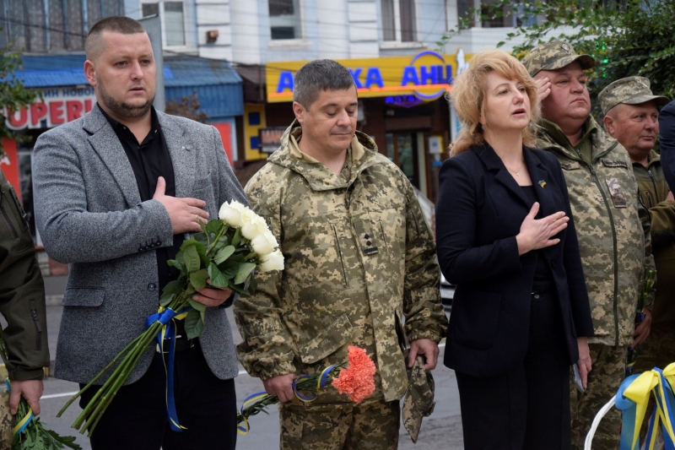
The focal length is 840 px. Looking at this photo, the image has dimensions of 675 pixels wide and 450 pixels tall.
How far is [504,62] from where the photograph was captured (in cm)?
349

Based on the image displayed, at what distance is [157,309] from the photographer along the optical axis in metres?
3.03

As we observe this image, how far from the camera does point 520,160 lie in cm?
356

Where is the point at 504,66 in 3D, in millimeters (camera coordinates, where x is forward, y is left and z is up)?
(3479, -694, 657)

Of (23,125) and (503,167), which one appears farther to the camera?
(23,125)

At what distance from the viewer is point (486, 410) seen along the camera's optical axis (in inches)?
131

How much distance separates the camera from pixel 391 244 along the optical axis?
3.53m

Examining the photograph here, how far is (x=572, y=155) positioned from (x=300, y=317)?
149 cm

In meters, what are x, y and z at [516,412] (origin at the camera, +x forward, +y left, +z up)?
(3.29, -0.70, -0.73)

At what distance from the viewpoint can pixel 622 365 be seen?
3.91 metres

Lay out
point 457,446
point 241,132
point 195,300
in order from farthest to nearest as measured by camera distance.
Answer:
point 241,132
point 457,446
point 195,300

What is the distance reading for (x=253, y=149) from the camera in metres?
20.9

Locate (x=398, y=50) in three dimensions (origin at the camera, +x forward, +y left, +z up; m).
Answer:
(21.98, -1.60, 4.57)

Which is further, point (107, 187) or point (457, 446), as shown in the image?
point (457, 446)

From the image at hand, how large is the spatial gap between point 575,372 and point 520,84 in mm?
1249

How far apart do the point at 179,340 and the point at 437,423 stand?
3478 millimetres

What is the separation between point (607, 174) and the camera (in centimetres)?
392

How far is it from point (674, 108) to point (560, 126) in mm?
544

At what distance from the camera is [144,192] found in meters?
3.10

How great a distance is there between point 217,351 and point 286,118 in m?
18.6

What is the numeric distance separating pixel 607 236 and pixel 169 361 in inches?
80.2

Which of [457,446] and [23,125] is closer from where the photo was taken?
[457,446]

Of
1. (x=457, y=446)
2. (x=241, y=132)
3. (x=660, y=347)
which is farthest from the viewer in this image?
(x=241, y=132)
